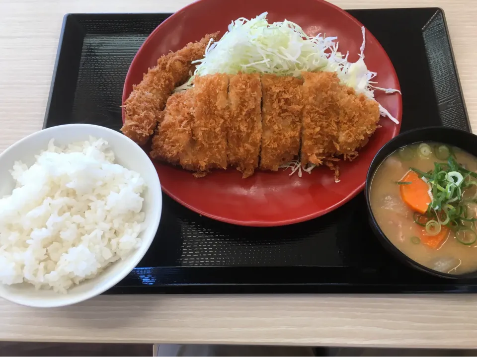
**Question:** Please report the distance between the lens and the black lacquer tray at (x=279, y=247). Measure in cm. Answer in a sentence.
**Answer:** In this image, the depth of the black lacquer tray at (x=279, y=247) is roughly 40.3 cm.

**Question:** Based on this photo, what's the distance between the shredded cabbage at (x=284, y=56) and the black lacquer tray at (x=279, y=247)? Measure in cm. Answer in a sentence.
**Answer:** The black lacquer tray at (x=279, y=247) lies at a distance from the shredded cabbage at (x=284, y=56) of about 18.3 cm.

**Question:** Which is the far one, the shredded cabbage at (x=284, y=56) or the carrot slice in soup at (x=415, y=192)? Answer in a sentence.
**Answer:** Checking the shredded cabbage at (x=284, y=56) against the carrot slice in soup at (x=415, y=192), the farther from the camera turns out to be the shredded cabbage.

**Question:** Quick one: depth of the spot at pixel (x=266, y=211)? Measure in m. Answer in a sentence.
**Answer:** The spot at pixel (x=266, y=211) lies at roughly 0.413 m from the camera.

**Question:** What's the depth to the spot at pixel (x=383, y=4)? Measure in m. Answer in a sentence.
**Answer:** The spot at pixel (x=383, y=4) has a depth from the camera of 0.522 m.

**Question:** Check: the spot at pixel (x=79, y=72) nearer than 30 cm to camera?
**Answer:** no

